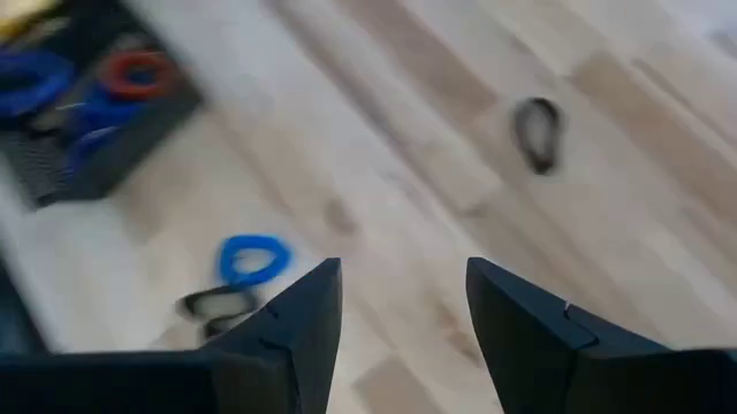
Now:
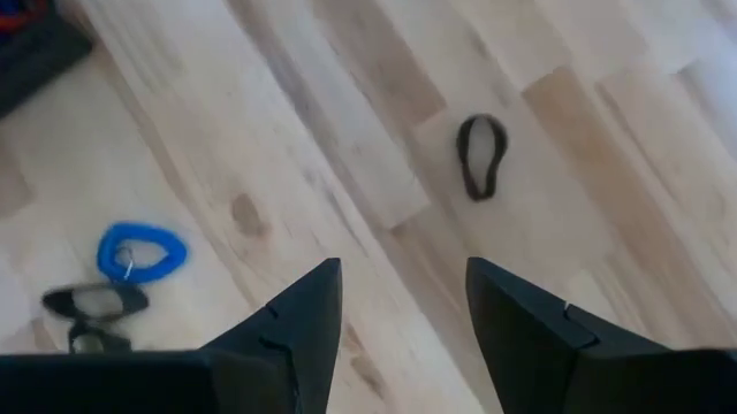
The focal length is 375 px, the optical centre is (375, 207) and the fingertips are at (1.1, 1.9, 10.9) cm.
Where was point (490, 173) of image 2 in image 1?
[549, 147]
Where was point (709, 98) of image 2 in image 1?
out of view
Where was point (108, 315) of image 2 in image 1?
[228, 315]
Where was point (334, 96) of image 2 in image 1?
[400, 106]
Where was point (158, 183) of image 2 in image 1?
[262, 200]
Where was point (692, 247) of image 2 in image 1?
out of view
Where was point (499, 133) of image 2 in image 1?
[551, 112]
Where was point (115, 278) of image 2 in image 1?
[233, 282]
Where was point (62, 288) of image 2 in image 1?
[190, 295]
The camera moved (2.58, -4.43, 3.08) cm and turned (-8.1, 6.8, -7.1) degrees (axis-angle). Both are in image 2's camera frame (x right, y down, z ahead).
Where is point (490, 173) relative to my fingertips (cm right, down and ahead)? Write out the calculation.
Same point in image 1: (549, 147)
Lens distortion: small
Corrected for the turn = (549, 147) rotated by (8.1, -6.8, 7.1) degrees = (511, 115)
Disparity in y = 115 - 173 = -58 px
Pixels from centre = 115 - 207 = -92 px
Depth = (focal length · move down - pixels from centre · move ahead) / disparity = (375 · (-4.43) - (-92) · 3.08) / (-58) = (-1661.25 - (-283.36)) / (-58) = -1377.89 / (-58) = 23.8 cm
Right of the camera = (x - centre x) · depth / focal length = (490 - 375) · 23.8 / 375 = 7.3 cm
Down from the camera = (y - centre y) · depth / focal length = (173 - 207) · 23.8 / 375 = -2.2 cm
From the fingertips = (right, down, depth) - fingertips = (7.3, -2.2, 23.8) - (1.1, 1.9, 10.9) = (6.2, -4.1, 12.9) cm
Would the fingertips close on that exact spot? no
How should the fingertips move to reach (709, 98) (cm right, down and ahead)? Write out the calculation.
Same point in image 1: out of view, so can't triangulate
Depth ≈ 24.2 cm
Right of the camera ≈ 21.9 cm
Down from the camera ≈ -7.2 cm
From the fingertips = (right, down, depth) - fingertips = (21.9, -7.2, 24.2) - (1.1, 1.9, 10.9) = (20.8, -9.1, 13.3) cm
Would the fingertips close on that exact spot? no
